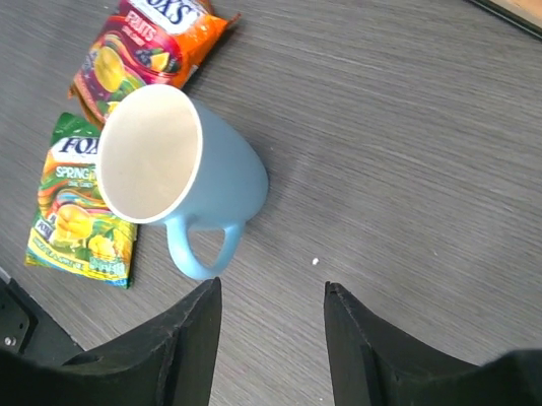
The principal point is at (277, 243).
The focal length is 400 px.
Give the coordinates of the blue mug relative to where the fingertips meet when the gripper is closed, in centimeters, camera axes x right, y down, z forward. -7.0, -7.2, 13.7
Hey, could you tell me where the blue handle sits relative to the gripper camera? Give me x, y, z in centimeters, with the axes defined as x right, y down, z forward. -5.0, 1.2, 22.4
